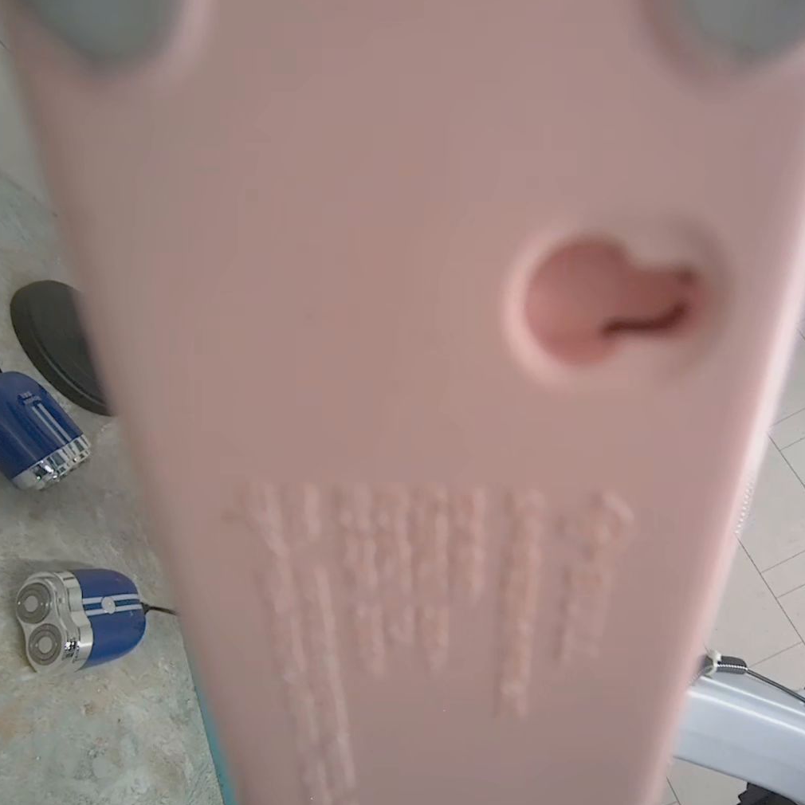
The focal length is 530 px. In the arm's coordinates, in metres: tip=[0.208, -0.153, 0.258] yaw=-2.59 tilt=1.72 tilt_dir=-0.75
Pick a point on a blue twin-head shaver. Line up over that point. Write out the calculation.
Blue twin-head shaver: at (21, 426)
Going straight down, the gripper lands: left of the image
Offset right in the image ≈ -0.149 m (as if seen from straight overhead; perspective puts the point's pixel right of the landing spot)
Offset up in the image ≈ 0.236 m
Image right, in the arm's axes = (cos(yaw), sin(yaw)) = (cos(-2.59), sin(-2.59)) = (-0.852, -0.524)
Image up, in the arm's axes = (-sin(yaw), cos(yaw)) = (0.524, -0.852)
Move = offset right × image right + offset up × image up = -0.149 × (-0.852, -0.524) + 0.236 × (0.524, -0.852) = (0.251, -0.123) m
New position = tip + move = (0.208, -0.153) + (0.251, -0.123) = (0.459, -0.276) m
Distance to move = √(0.251² + (-0.123)²) = 0.280 m
Lined up to begin with (within 0.02 m)? 0.280 ≥ 0.02, so no
